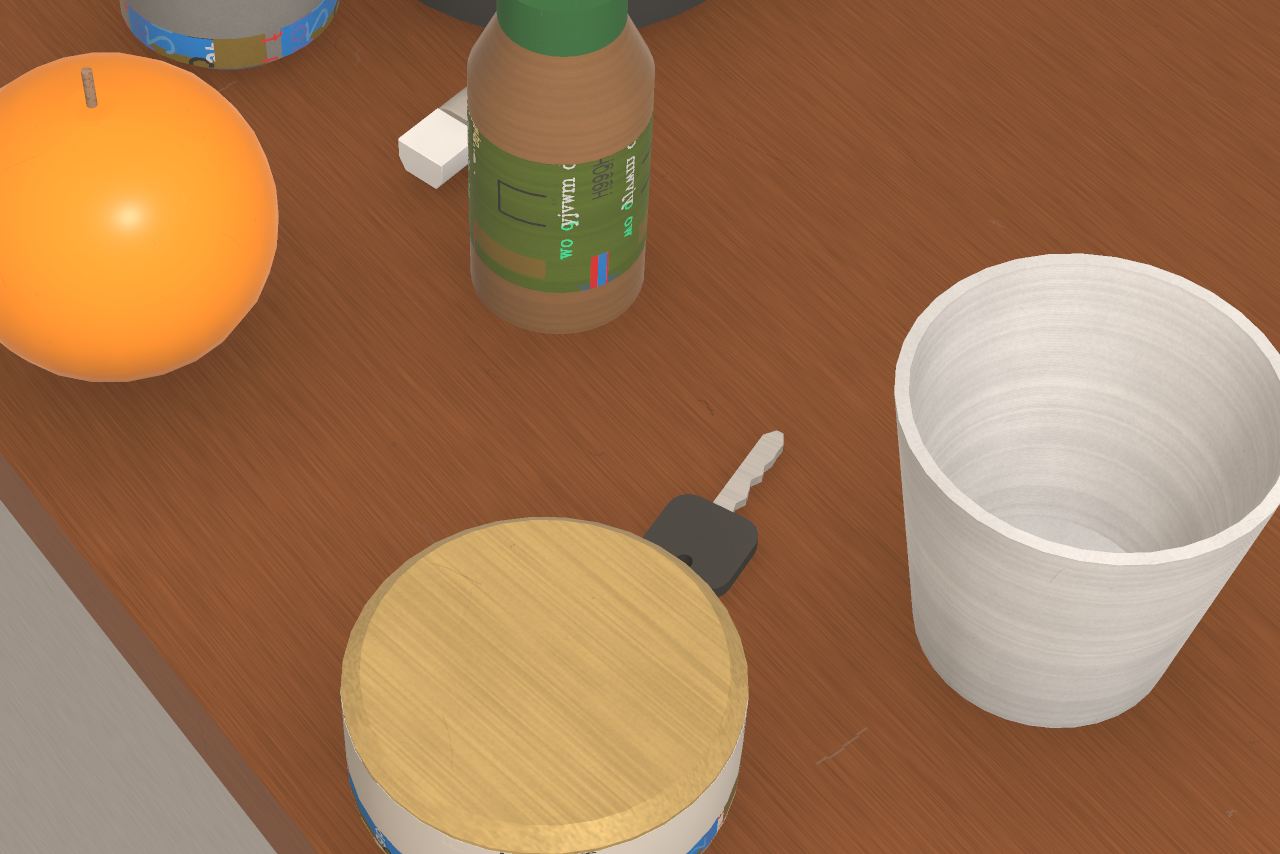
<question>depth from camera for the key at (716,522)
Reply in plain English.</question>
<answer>I'd estimate 60.8 centimeters.</answer>
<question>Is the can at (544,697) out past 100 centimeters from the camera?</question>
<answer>no</answer>
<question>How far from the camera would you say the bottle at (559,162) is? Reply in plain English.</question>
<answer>Roughly 60.5 centimeters.</answer>
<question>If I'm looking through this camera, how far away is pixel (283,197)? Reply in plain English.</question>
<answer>It's roughly 67.7 centimeters from the lens.</answer>
